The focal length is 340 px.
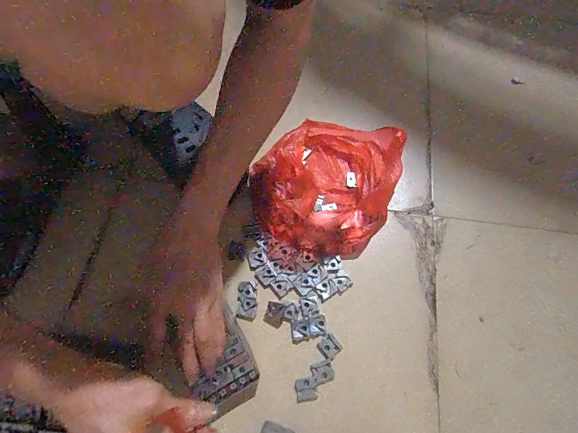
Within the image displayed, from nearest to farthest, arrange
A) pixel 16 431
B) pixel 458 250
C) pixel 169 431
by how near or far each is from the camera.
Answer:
pixel 169 431 → pixel 16 431 → pixel 458 250

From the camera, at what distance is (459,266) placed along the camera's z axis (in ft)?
1.576

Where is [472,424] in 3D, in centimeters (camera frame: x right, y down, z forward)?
(22.8, 25.7, 41.3)

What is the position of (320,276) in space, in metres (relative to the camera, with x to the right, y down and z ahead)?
(0.046, 0.085, 0.480)

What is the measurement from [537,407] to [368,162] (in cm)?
39.4

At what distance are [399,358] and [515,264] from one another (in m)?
0.221

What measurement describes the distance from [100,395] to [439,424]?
0.376 metres

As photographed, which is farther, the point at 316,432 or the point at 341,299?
the point at 341,299

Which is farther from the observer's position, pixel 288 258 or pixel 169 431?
pixel 288 258

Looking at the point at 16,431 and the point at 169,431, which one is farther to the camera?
the point at 16,431

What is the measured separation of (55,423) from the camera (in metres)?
0.393

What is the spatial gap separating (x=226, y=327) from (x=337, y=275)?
0.545 feet

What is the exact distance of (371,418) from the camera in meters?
0.417

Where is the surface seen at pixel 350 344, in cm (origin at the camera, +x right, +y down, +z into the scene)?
(8.3, 16.8, 44.7)

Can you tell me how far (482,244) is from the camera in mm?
489

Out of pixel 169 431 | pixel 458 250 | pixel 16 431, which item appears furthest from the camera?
pixel 458 250

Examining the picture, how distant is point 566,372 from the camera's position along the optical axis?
41.7cm

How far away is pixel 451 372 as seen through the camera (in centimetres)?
43.6

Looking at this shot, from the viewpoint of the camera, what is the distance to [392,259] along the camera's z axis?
0.492 meters

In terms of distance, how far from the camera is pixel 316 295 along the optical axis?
1.545 feet

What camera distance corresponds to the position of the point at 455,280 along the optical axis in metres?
0.475

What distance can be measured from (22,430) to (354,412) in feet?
1.207

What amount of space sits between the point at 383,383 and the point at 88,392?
0.325m
